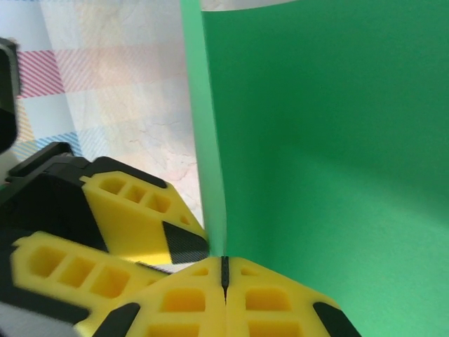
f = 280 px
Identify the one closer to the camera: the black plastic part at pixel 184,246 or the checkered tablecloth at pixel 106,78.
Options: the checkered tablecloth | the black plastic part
the black plastic part

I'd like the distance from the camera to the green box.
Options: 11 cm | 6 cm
11 cm

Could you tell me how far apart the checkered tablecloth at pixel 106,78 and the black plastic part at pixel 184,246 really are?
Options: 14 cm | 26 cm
26 cm

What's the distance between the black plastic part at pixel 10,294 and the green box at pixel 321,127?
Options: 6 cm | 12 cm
12 cm

